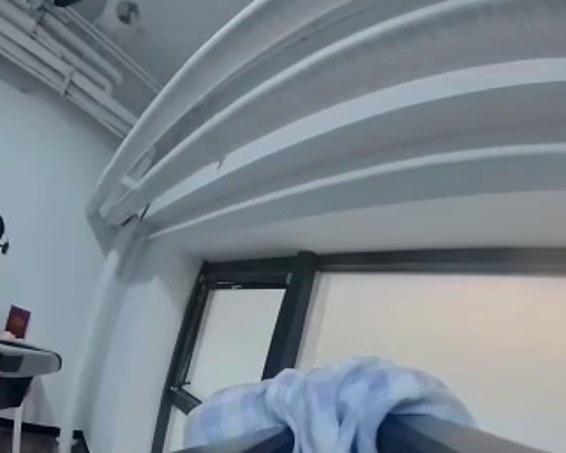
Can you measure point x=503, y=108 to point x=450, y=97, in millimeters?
137 millimeters
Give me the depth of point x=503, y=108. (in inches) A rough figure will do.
It's 21 inches away.
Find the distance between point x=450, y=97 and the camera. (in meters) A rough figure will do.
0.59 meters or so.
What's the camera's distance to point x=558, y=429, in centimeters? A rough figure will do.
Its depth is about 31 centimeters.
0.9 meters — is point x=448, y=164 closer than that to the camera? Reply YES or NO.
YES.
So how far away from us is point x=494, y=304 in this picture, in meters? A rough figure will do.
Around 0.62 meters.
